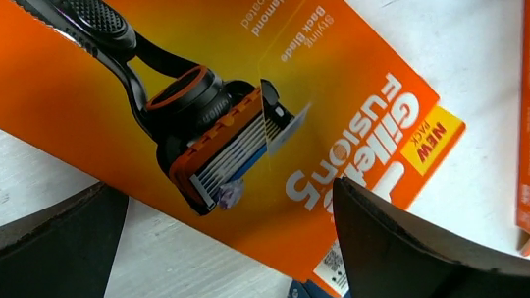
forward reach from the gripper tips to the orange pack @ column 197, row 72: 1 centimeter
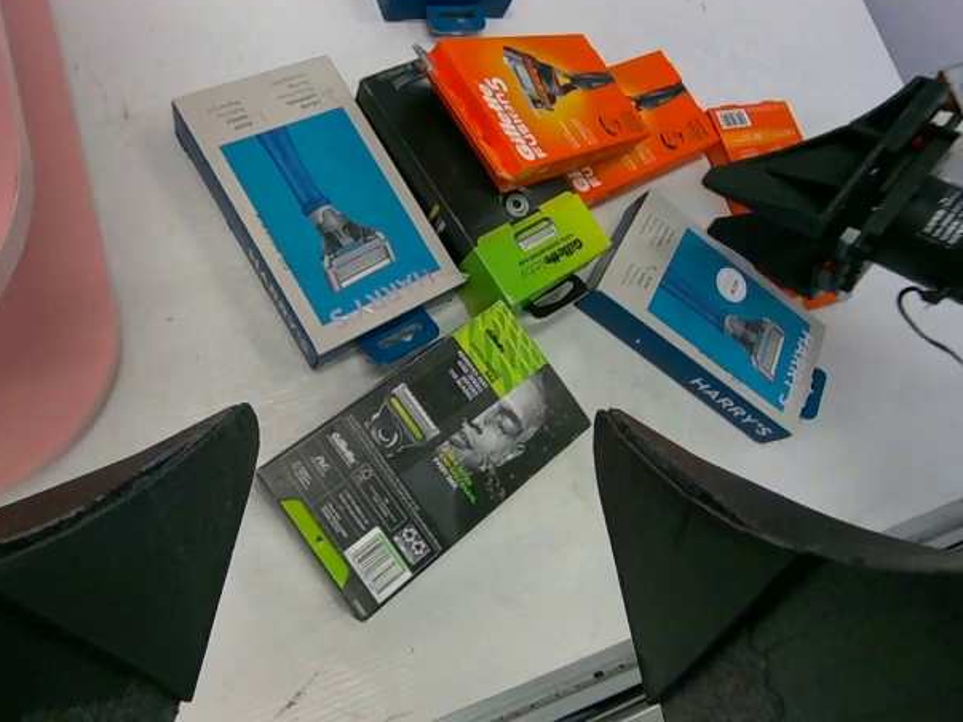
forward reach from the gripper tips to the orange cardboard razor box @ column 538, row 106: 31 centimeters
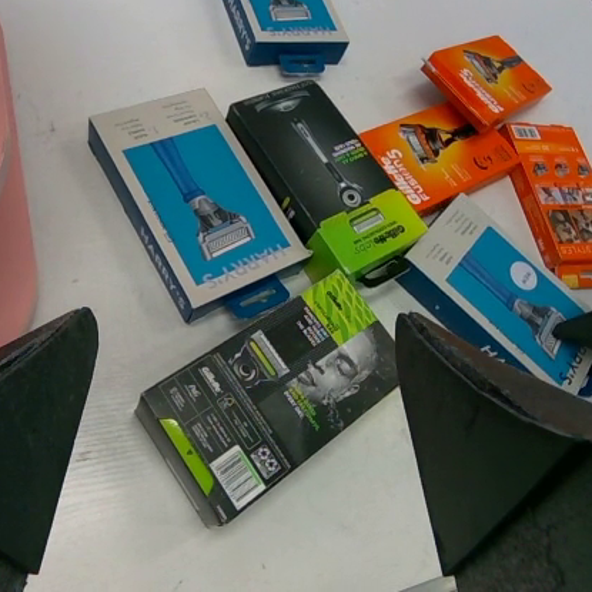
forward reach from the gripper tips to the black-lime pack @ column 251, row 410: 8 centimeters
